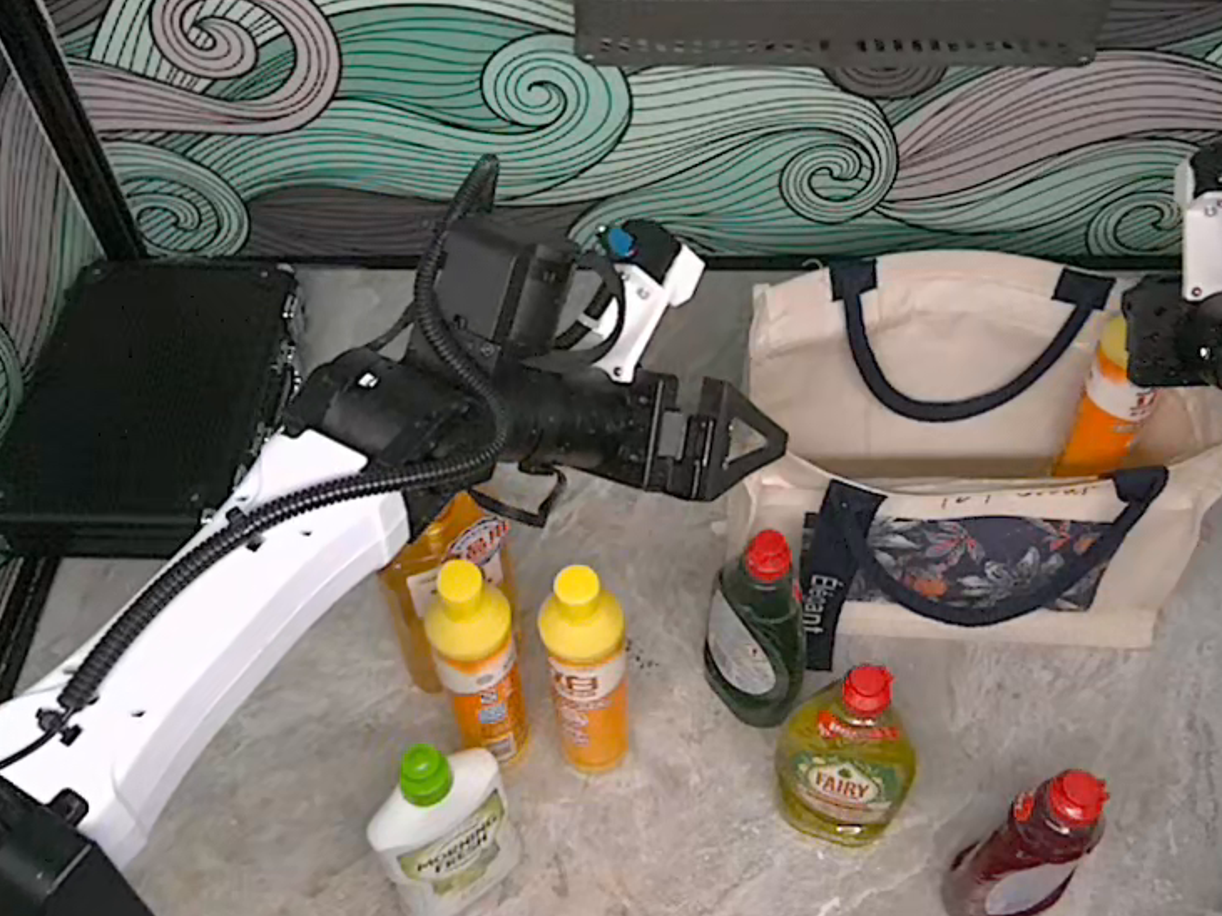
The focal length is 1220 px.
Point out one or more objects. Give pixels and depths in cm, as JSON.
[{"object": "white bottle green cap", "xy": [447, 841], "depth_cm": 74.7}]
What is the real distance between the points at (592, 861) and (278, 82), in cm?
73.3
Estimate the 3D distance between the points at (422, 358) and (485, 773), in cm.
29.8
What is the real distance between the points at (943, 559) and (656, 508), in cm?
26.5
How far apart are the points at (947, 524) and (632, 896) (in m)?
0.340
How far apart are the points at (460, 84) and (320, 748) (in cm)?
59.1
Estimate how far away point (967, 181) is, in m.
1.210
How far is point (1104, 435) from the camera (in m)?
0.900
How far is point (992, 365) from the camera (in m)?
0.956
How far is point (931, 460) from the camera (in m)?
0.991
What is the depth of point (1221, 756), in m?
0.906
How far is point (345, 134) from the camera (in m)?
1.160
